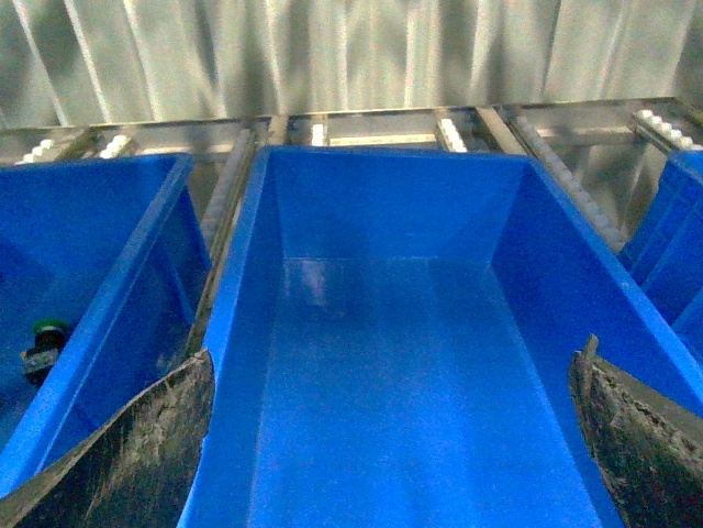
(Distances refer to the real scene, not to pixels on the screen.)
As the crow flies, the point at (391, 448) to the point at (356, 508) is 6.8 centimetres.
From the lens, the point at (391, 448) is about 43.4 centimetres away.
The photo places the point at (477, 487) at a depth of 40.5 centimetres.
